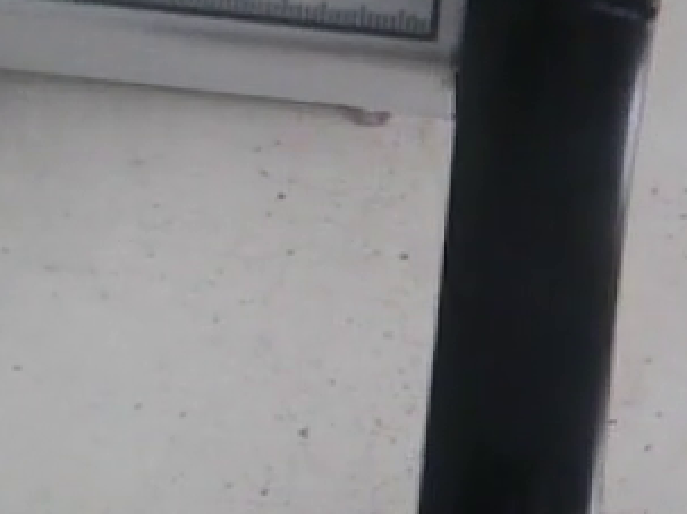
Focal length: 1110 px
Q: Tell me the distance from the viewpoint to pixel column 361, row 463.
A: 7.1 in, roughly.
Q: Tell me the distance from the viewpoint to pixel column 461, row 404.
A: 3.9 in, roughly.
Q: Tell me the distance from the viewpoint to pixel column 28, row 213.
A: 7.5 in, roughly.
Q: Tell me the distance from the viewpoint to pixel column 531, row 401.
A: 3.8 in, roughly.
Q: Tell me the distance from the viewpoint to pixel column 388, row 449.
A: 7.1 in, roughly.
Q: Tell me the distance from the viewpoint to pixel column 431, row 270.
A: 7.2 in, roughly.
